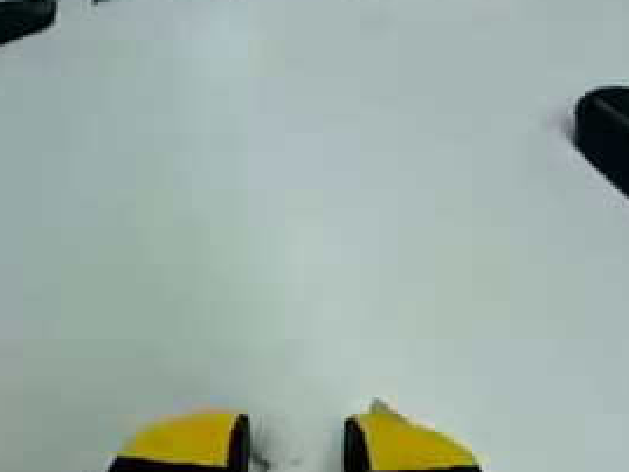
distance between the table located at x=347, y=176 and point x=571, y=454 = 14.7 centimeters
distance between point x=496, y=342 and the mouse located at x=10, y=22 = 47.4 centimeters
distance between point x=31, y=188 and point x=5, y=232 = 3.2 centimeters
distance between point x=386, y=267 and point x=506, y=440 = 7.8 centimeters
range to the table located at x=347, y=176 = 21.9 centimeters
sensor-to-mouse located at x=10, y=22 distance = 37.3 centimeters
